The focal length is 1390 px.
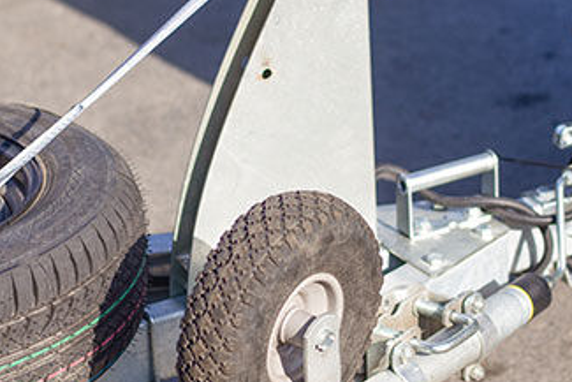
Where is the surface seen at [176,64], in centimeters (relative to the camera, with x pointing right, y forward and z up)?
(-42, 532, 48)

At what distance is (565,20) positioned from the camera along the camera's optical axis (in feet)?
18.5

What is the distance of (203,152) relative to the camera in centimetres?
254

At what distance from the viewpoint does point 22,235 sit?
2.44m

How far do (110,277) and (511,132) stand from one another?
2517 mm

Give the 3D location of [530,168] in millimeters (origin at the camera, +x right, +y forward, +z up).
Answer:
(784, 4417, 73)

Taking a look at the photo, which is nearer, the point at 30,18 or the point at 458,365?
the point at 458,365

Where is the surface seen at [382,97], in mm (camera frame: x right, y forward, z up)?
(352, 5027, 339)

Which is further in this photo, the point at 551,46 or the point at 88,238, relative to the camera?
the point at 551,46

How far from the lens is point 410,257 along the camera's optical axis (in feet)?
9.46

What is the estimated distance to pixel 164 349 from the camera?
262cm

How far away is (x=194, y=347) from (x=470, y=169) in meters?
1.00

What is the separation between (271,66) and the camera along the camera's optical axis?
246 centimetres

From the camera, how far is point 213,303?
222cm

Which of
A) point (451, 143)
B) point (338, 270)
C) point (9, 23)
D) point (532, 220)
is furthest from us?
point (9, 23)

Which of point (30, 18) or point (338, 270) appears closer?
point (338, 270)

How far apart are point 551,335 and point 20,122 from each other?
154 cm

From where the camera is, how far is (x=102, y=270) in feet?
7.99

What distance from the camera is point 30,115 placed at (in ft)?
9.76

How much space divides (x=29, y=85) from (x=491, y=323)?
2.89 m

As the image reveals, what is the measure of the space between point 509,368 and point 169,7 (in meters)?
2.84

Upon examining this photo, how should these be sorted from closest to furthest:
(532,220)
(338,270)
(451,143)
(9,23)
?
(338,270)
(532,220)
(451,143)
(9,23)

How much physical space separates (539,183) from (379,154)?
22.4 inches
